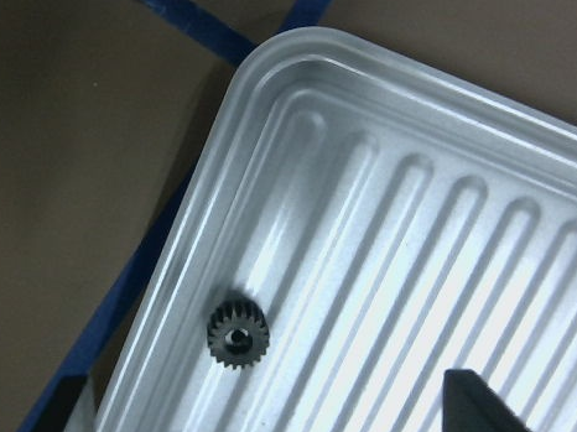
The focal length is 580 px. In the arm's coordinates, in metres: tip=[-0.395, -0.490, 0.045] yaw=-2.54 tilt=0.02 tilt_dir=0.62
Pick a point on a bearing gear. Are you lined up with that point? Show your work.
Bearing gear: pixel (237, 323)
Spot straight below the gripper: (259, 338)
Offset right in the image ≈ -0.007 m
Offset up in the image ≈ 0.006 m
Image right, in the arm's axes = (cos(yaw), sin(yaw)) = (cos(-2.54), sin(-2.54)) = (-0.824, -0.566)
Image up, in the arm's axes = (-sin(yaw), cos(yaw)) = (0.566, -0.824)
Move = offset right × image right + offset up × image up = -0.007 × (-0.824, -0.566) + 0.006 × (0.566, -0.824) = (0.009, -0.001) m
Target = tip + move = (-0.395, -0.490) + (0.009, -0.001) = (-0.386, -0.491) m
Distance to move = √(0.009² + (-0.001)²) = 0.009 m
Lined up (within 0.02 m)? 0.009 < 0.02, so yes
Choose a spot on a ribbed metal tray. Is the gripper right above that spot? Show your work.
Ribbed metal tray: pixel (415, 224)
Spot straight below the gripper: (259, 338)
Offset right in the image ≈ 0.055 m
Offset up in the image ≈ 0.036 m
Image right, in the arm's axes = (cos(yaw), sin(yaw)) = (cos(-2.54), sin(-2.54)) = (-0.824, -0.566)
Image up, in the arm's axes = (-sin(yaw), cos(yaw)) = (0.566, -0.824)
Move = offset right × image right + offset up × image up = 0.055 × (-0.824, -0.566) + 0.036 × (0.566, -0.824) = (-0.025, -0.061) m
Target = tip + move = (-0.395, -0.490) + (-0.025, -0.061) = (-0.420, -0.551) m
Distance to move = √((-0.025)² + (-0.061)²) = 0.066 m
Lined up (within 0.02 m)? 0.066 ≥ 0.02, so no
